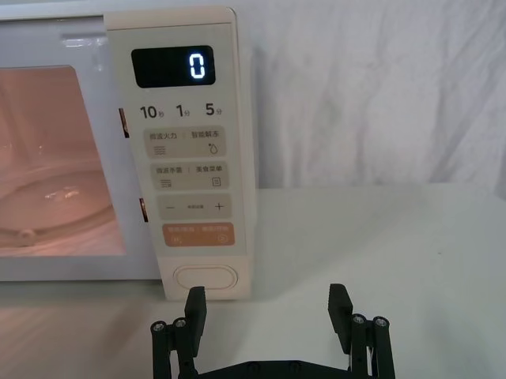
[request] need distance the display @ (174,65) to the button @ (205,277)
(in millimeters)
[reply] Approximately 177 mm.
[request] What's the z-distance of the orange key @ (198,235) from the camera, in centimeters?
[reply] Its depth is about 25.7 cm.
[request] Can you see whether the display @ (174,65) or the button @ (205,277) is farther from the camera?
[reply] I'd go with the button.
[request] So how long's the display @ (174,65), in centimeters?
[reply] Somewhere around 5.2 cm.
